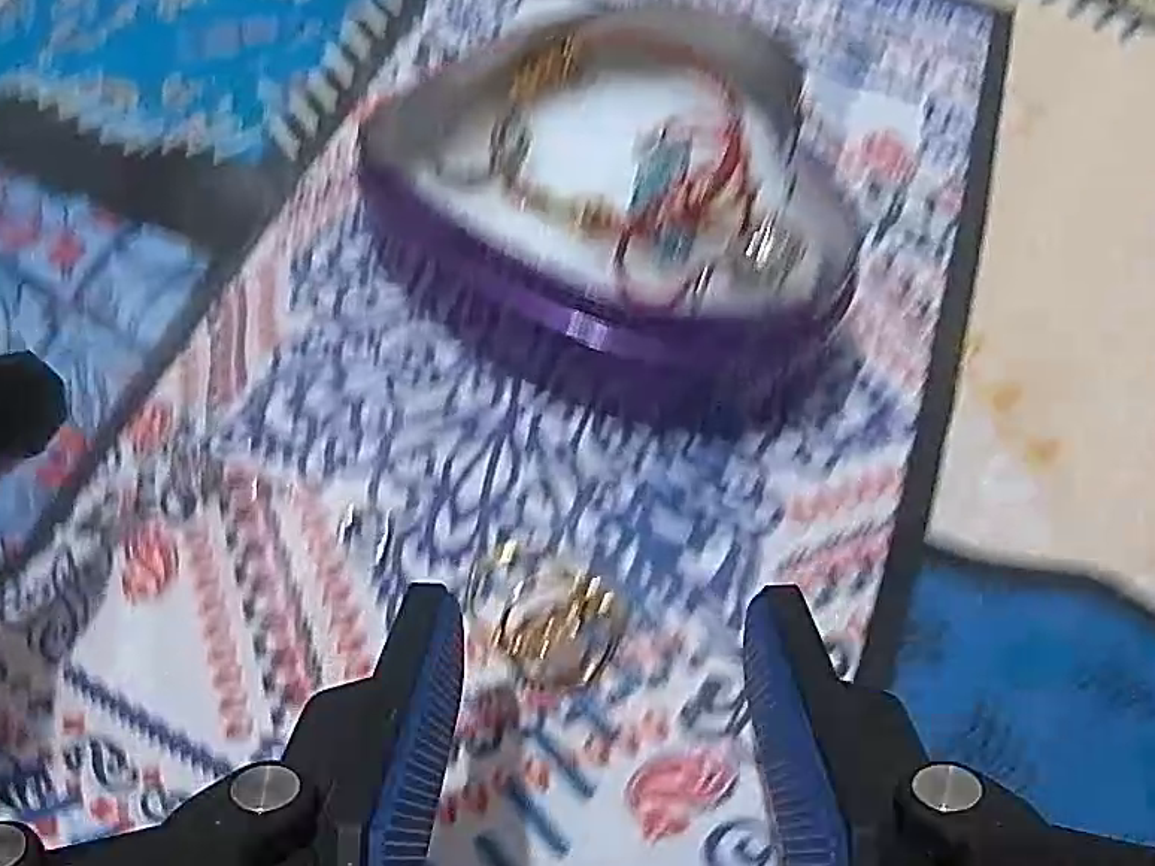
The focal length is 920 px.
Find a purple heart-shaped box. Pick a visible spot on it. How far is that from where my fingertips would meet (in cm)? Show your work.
Where the fingertips would meet: at (598, 641), depth ≈ 12.9 cm
Purple heart-shaped box: at (666, 366), depth ≈ 16.2 cm
Forward = object depth - fingertip depth = 16.2 - 12.9 = 3.3 cm
Right of the fingertips ≈ 1.2 cm
Down from the fingertips ≈ -4.0 cm
Distance = √(forward² + right² + down²) = √(3.3² + 1.2² + (-4.0)²) = 5.3 cm
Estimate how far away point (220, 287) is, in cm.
21.6
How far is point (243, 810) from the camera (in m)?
0.072
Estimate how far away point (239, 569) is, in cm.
16.3
